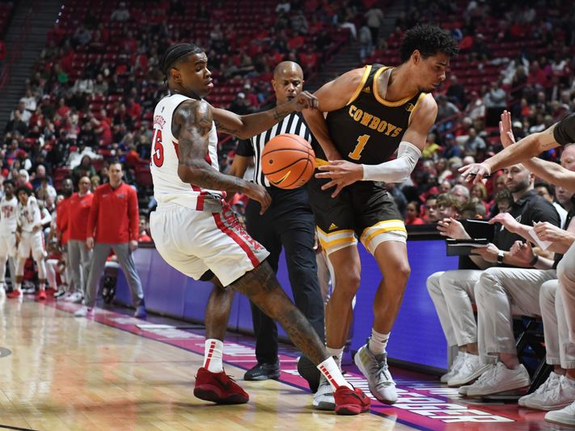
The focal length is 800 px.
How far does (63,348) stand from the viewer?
7.10m

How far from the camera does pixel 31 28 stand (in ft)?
88.3

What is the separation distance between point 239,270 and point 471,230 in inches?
68.0

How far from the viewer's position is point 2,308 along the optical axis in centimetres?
1156

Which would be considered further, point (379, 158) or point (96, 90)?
point (96, 90)

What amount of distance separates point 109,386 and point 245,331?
148 inches

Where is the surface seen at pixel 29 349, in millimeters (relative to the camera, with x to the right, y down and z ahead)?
(-2213, 1152, 6872)

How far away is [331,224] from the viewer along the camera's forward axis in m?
4.63

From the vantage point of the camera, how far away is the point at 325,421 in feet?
13.0

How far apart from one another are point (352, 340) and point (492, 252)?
6.68ft

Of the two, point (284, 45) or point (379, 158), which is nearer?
point (379, 158)

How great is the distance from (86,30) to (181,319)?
17.9m

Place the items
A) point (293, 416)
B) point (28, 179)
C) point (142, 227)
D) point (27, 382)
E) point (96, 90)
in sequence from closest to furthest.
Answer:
point (293, 416) < point (27, 382) < point (142, 227) < point (28, 179) < point (96, 90)

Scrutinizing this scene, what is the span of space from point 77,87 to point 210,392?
814 inches

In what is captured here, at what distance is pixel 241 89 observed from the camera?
22.4 m

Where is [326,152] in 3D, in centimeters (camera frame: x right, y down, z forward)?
(23, -37, 470)

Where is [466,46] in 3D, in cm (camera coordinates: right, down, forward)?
(455, -430, 2024)

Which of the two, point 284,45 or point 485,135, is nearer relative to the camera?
point 485,135

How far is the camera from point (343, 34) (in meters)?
23.6

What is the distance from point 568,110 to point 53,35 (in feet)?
59.7

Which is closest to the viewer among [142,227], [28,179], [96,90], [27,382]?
[27,382]

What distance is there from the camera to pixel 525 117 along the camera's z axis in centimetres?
1471

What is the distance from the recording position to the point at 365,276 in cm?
684
